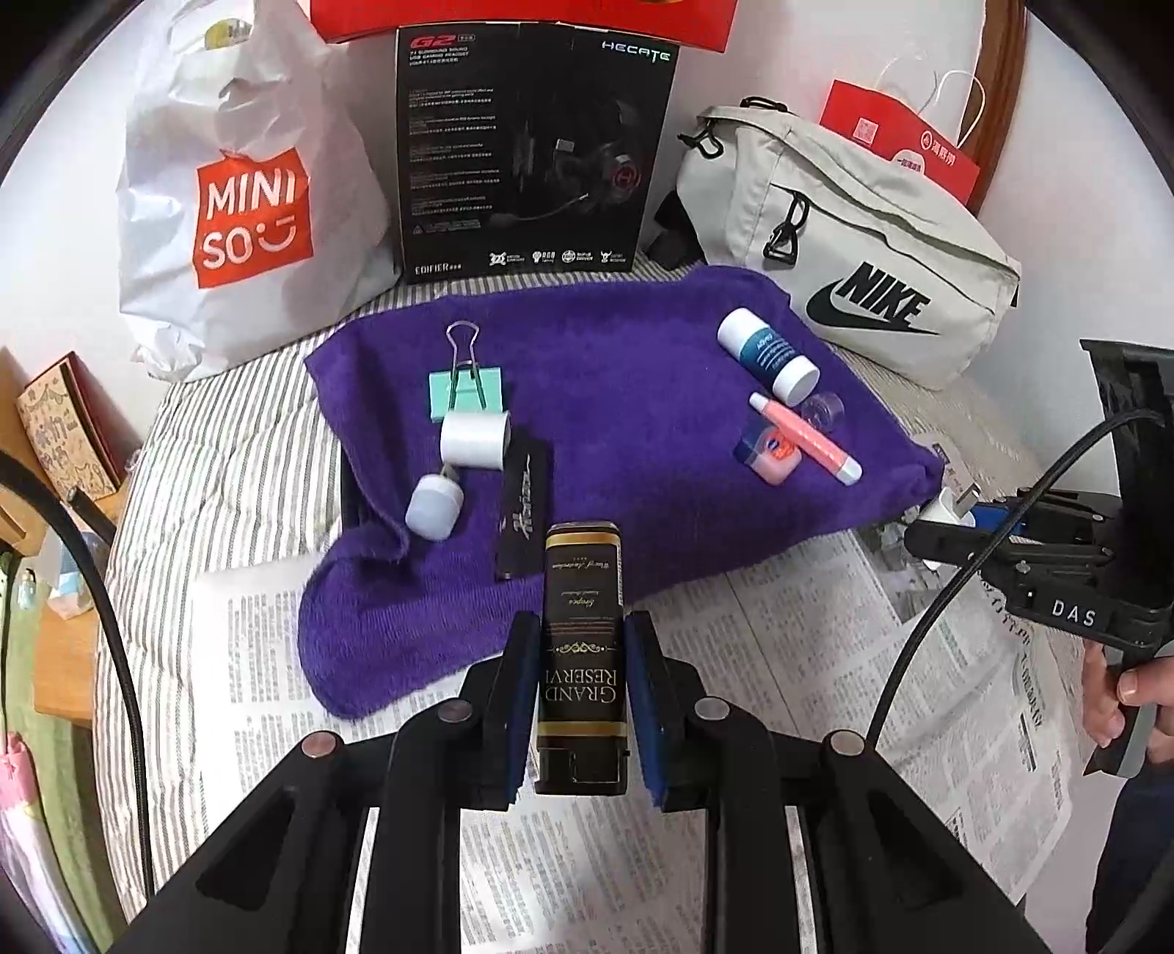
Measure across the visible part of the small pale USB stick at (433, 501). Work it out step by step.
Real span ≈ 2.3 cm
Edge pixels: (412, 494), (460, 511)
Apparent span = √((460 − 412)² + (511 − 494)²) = 51 px
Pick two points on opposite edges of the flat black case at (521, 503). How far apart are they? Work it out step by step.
Real span ≈ 2.4 cm
Edge pixels: (501, 502), (551, 506)
Apparent span = √((551 − 501)² + (506 − 502)²) = 50 px
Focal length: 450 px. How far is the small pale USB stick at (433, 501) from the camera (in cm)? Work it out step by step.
Depth = focal length × real span / apparent span = 450 × 2.3 / 51 = 20.3 cm
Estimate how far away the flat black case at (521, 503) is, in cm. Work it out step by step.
Depth = focal length × real span / apparent span = 450 × 2.4 / 50 = 21.6 cm
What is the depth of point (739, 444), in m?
0.243
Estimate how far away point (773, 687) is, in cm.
18.3
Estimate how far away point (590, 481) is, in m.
0.233
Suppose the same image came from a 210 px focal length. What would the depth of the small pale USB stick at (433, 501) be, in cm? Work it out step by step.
Depth = focal length × real span / apparent span = 210 × 2.3 / 51 = 9.5 cm
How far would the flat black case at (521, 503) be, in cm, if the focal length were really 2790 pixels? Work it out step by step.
Depth = focal length × real span / apparent span = 2790 × 2.4 / 50 = 133.9 cm
